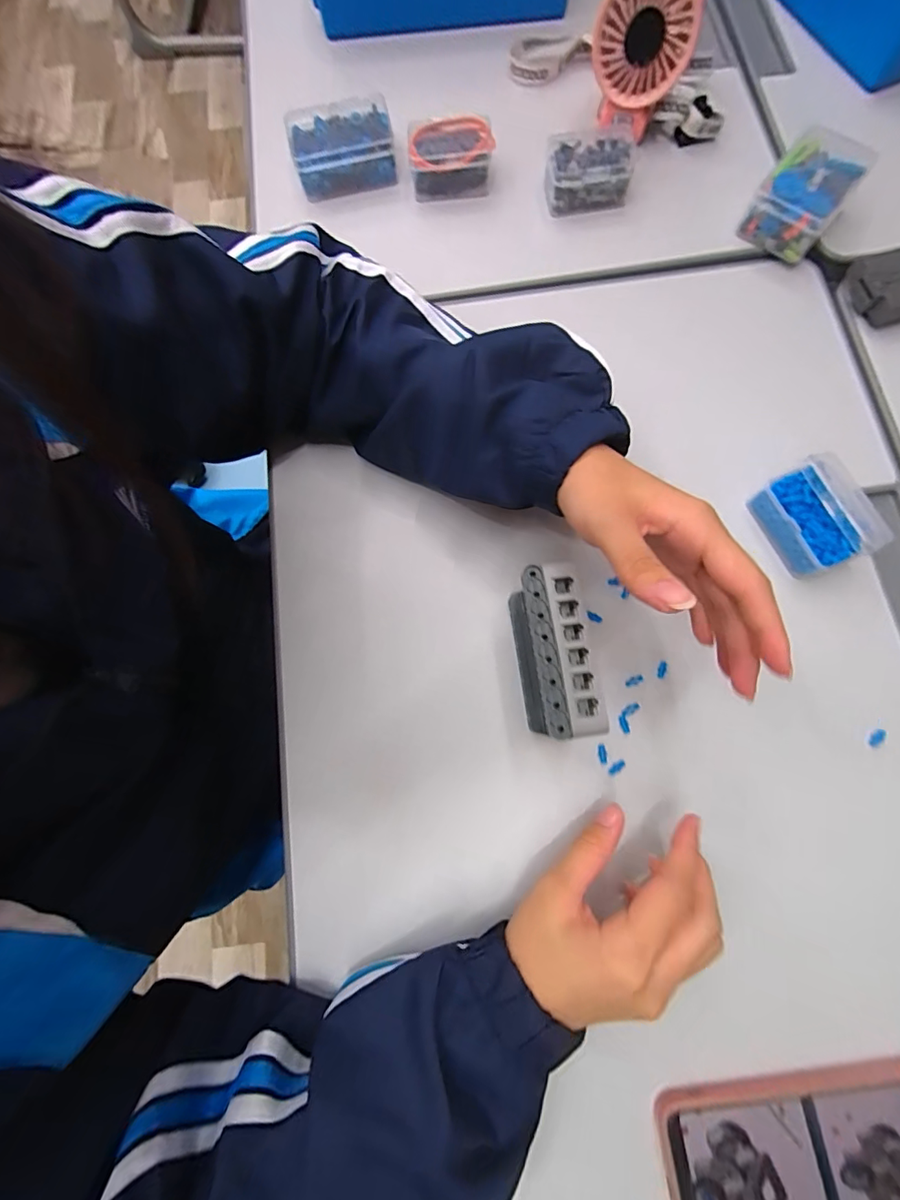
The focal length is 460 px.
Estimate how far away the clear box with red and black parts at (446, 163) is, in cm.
41.3
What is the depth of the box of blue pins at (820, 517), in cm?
32.7
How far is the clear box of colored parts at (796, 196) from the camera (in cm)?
39.1
